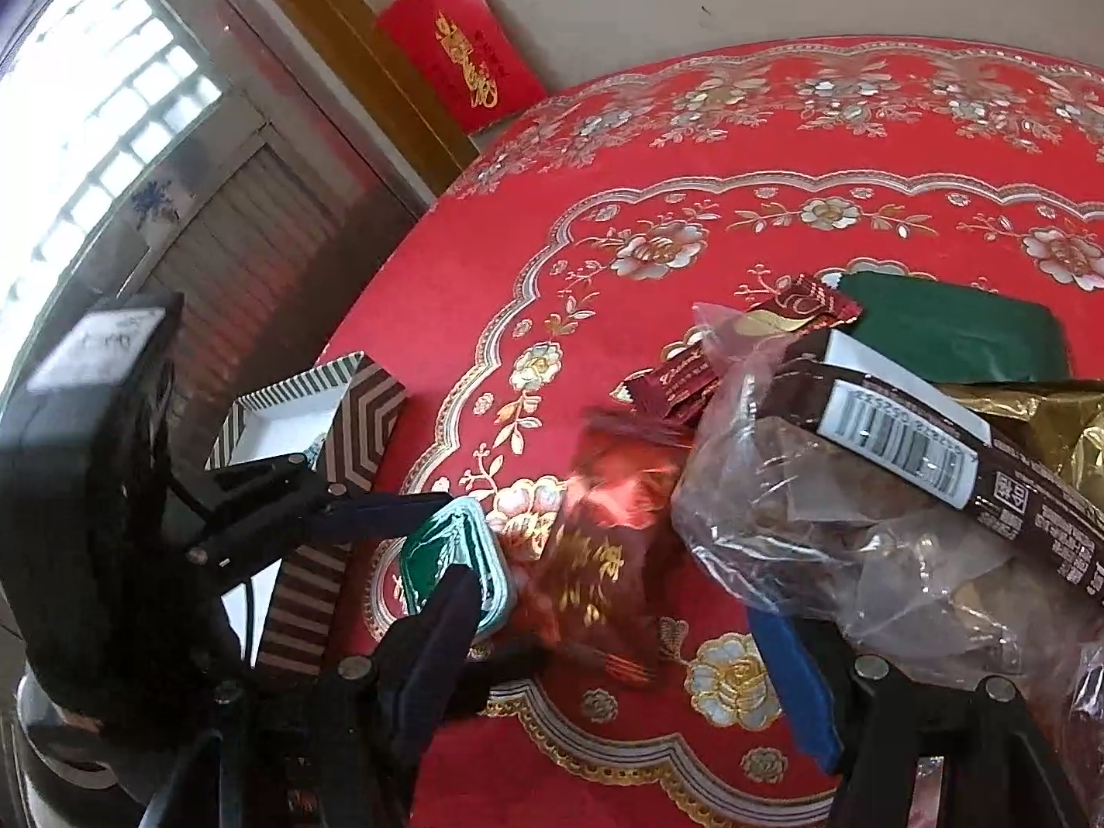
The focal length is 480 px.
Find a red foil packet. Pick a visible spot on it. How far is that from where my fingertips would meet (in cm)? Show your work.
Where the fingertips would meet: at (616, 577), depth ≈ 12.9 cm
Red foil packet: at (594, 588), depth ≈ 12.6 cm
Forward = object depth - fingertip depth = 12.6 - 12.9 = -0.3 cm
Right of the fingertips ≈ -0.6 cm
Down from the fingertips ≈ 0.2 cm
Total distance = √(forward² + right² + down²) = √((-0.3)² + (-0.6)² + 0.2²) = 0.7 cm
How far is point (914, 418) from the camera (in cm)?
8.0
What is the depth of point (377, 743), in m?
0.060
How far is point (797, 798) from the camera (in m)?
0.093
